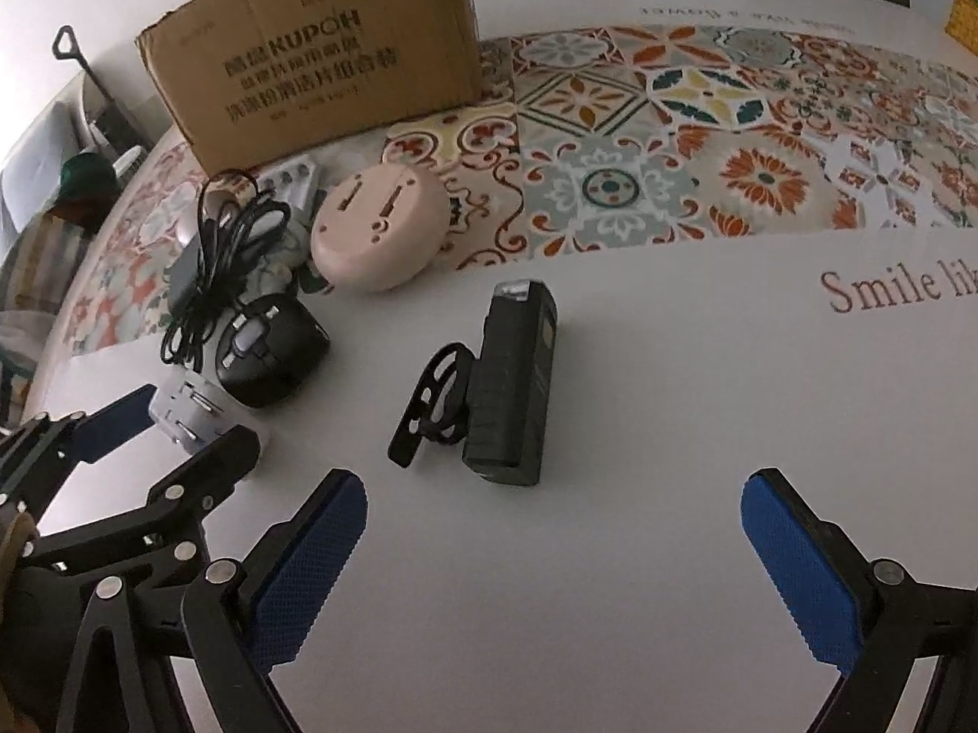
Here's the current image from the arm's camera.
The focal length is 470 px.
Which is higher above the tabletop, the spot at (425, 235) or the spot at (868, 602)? the spot at (868, 602)
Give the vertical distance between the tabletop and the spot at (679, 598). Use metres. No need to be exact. about 0.00 m
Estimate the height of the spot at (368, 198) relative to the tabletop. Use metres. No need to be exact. about 0.04 m
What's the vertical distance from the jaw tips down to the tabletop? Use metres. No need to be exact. about 0.03 m
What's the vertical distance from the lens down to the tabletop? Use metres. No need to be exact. about 0.16 m
